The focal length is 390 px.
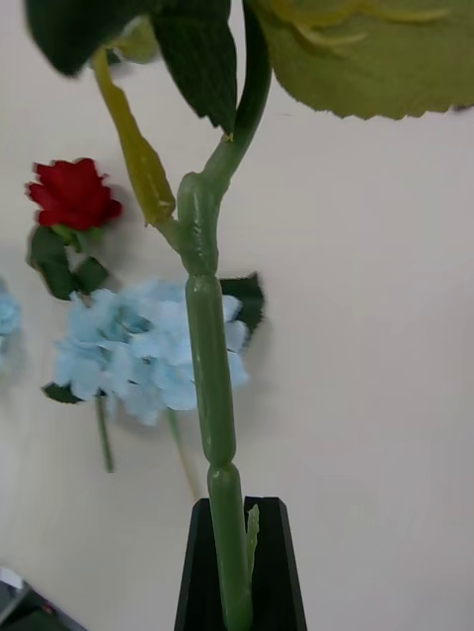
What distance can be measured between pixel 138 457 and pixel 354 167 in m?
0.334

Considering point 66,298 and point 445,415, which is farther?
point 66,298

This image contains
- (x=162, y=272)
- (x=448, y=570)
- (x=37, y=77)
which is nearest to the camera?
(x=448, y=570)

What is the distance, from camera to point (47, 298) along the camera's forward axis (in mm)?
439

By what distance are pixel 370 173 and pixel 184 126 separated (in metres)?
0.182

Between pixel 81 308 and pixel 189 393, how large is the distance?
4.98 inches

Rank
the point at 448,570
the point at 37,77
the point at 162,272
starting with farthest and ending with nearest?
the point at 37,77, the point at 162,272, the point at 448,570

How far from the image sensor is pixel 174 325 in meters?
0.294

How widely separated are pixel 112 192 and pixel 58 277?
10.4 cm

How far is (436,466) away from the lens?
285mm

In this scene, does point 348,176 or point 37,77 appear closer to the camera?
point 348,176

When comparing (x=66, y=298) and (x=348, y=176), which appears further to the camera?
(x=66, y=298)

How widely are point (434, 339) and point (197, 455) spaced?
22.9 centimetres

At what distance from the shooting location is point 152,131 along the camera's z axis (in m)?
0.384

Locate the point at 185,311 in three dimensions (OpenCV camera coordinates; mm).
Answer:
(-37, -5, 304)

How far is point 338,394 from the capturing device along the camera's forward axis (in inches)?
12.33

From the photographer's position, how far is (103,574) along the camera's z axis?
1.336 ft

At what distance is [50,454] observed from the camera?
43.7cm

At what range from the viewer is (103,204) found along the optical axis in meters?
0.368

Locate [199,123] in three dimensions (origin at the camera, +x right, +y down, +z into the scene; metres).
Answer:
(-0.030, -0.182, 0.363)

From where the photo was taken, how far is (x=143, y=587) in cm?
38.7

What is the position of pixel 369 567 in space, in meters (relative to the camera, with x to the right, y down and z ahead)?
(0.109, 0.198, 0.303)

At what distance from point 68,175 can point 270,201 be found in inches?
7.10
